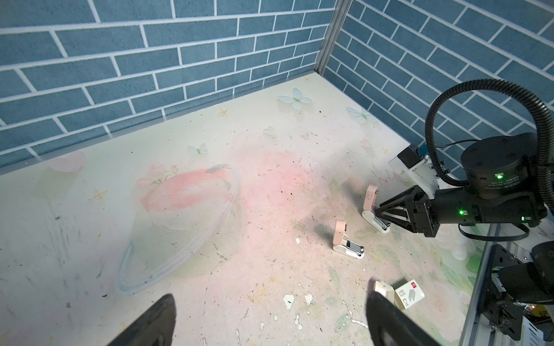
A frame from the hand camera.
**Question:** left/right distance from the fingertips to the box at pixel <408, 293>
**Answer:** right: 256 millimetres

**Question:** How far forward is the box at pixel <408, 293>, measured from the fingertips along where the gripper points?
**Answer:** ~169 millimetres

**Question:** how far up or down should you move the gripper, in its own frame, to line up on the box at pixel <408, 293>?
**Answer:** down: 227 millimetres

